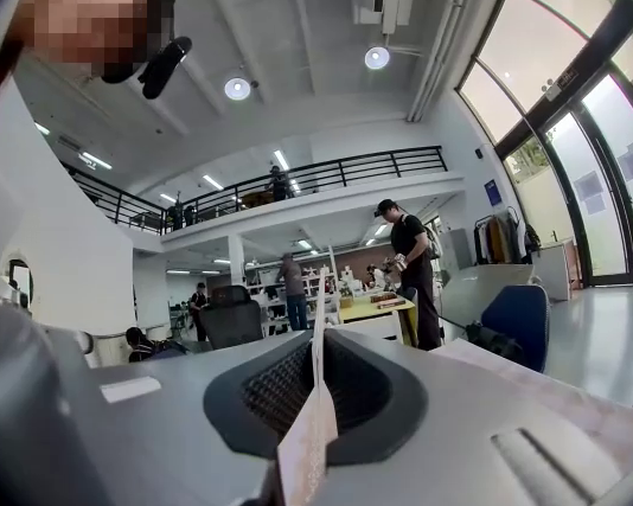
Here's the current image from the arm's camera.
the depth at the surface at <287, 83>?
11.9 ft.
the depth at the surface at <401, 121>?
12.9 ft.
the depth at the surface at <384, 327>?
2.7 ft.
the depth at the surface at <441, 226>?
14.8 ft.
